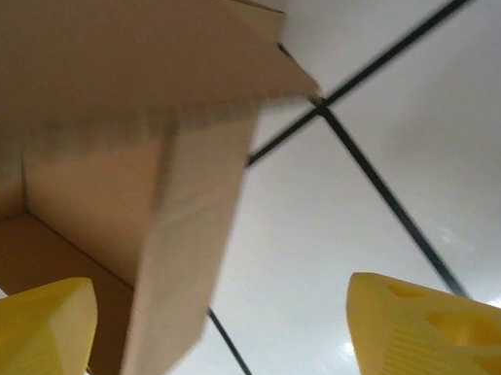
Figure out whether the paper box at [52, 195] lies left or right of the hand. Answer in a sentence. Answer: From the hand's current position, the paper box is to the left.
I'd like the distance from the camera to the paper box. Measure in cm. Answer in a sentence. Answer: The depth of the paper box is 23 cm.
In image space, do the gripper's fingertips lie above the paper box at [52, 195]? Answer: No.
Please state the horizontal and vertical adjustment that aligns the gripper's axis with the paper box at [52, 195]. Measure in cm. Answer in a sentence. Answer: The in-plane displacement from the gripper axis to the paper box at [52, 195] amounts to 10 cm left and 5 cm down.
